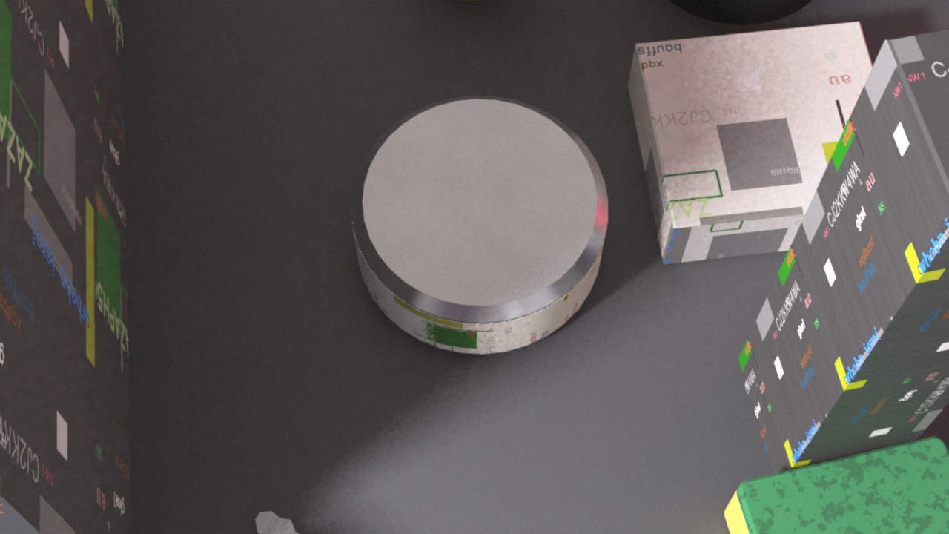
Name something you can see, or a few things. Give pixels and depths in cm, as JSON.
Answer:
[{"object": "box", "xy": [741, 132], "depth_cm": 47.9}]

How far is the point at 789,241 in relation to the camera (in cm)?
48.4

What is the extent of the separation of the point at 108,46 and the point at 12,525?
8.56 inches

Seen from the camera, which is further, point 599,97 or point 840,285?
point 599,97

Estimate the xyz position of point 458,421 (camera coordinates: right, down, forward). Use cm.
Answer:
(-0.5, 5.1, 46.4)

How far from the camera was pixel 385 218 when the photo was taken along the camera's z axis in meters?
0.458

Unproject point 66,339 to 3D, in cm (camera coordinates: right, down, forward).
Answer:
(-11.3, 2.0, 38.9)

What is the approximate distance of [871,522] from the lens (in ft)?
1.379

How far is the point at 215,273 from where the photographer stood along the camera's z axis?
48.8 cm

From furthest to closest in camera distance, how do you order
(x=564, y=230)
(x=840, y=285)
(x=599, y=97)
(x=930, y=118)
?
(x=599, y=97)
(x=564, y=230)
(x=840, y=285)
(x=930, y=118)

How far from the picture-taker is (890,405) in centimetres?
39.5

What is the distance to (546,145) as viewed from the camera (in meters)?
0.470

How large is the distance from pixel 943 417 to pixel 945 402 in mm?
65

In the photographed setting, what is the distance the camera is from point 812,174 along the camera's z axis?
18.60 inches

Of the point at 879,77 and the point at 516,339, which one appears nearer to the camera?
the point at 879,77

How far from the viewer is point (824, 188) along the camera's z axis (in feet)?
1.177

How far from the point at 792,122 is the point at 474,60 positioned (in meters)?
0.121

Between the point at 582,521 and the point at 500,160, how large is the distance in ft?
0.396
